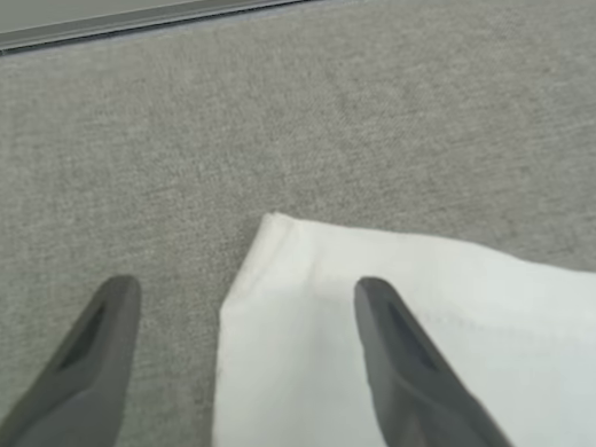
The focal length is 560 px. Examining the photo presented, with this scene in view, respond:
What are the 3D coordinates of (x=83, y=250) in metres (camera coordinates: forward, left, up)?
(0.126, 0.049, -0.006)

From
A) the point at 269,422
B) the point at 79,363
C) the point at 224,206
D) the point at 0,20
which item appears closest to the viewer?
the point at 79,363

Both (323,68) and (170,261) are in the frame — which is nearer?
(170,261)

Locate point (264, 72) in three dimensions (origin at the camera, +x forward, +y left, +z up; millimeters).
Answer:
(151, 9, 39)

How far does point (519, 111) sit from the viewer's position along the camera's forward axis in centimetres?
14.6

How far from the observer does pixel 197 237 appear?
12.8 centimetres

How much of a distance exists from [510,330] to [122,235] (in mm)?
88

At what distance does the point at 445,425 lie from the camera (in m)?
0.073

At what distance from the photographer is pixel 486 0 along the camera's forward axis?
0.544 feet

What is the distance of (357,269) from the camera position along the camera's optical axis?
0.413ft

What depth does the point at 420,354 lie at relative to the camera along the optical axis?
0.278ft

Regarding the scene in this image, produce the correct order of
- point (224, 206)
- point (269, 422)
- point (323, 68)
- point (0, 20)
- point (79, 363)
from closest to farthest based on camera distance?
point (79, 363) → point (269, 422) → point (224, 206) → point (323, 68) → point (0, 20)

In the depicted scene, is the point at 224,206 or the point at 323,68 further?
the point at 323,68

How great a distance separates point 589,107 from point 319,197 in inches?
2.90

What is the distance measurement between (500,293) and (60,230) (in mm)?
100

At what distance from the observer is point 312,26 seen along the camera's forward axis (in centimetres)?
15.9

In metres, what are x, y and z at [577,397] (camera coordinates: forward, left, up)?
(0.114, -0.056, -0.035)

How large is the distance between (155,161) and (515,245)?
86 millimetres

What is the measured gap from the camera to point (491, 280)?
0.410ft

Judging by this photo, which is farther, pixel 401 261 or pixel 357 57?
pixel 357 57

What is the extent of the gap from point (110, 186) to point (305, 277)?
52 mm

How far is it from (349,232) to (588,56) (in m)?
0.085

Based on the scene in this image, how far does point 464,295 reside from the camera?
0.404 feet
